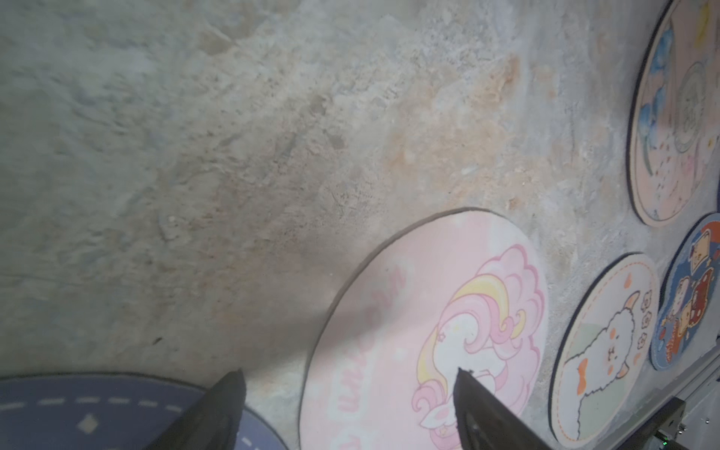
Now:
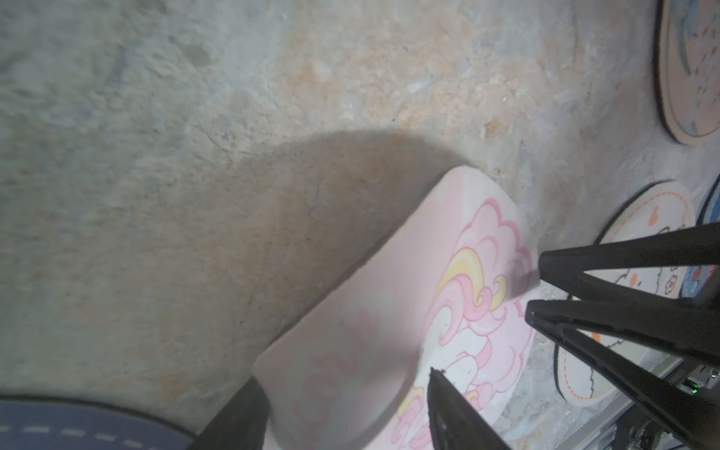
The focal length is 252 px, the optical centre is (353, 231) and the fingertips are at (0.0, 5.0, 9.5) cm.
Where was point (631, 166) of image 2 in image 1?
[610, 239]
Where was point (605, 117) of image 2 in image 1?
[592, 201]
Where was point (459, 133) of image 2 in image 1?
[492, 205]
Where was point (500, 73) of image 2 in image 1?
[521, 165]
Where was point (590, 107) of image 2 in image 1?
[582, 193]
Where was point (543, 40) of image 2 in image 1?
[551, 145]
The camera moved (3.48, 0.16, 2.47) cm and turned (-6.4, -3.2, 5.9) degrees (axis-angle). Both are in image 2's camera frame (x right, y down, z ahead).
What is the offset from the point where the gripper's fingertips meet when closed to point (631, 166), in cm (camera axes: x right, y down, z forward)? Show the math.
Match in image 1: (610, 239)
Lens distortion: small, but non-square pixels can throw off triangulation
Depth by eye ≈ 15.4 cm
Right of the camera ≈ 17.1 cm
Down from the camera ≈ -3.8 cm
From the fingertips = (right, down, depth) - fingertips = (17.1, -3.8, 15.4) - (0.0, 5.0, 9.5) = (17.1, -8.8, 5.9) cm
Is that point where the fingertips would close? no
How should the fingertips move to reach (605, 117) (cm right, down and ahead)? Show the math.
Match in image 1: (592, 201)
Lens distortion: small, but non-square pixels can throw off triangulation
Depth by eye ≈ 13.3 cm
Right of the camera ≈ 13.4 cm
Down from the camera ≈ -5.6 cm
From the fingertips = (right, down, depth) - fingertips = (13.4, -5.6, 13.3) - (0.0, 5.0, 9.5) = (13.4, -10.6, 3.8) cm
Is that point where the fingertips would close? no
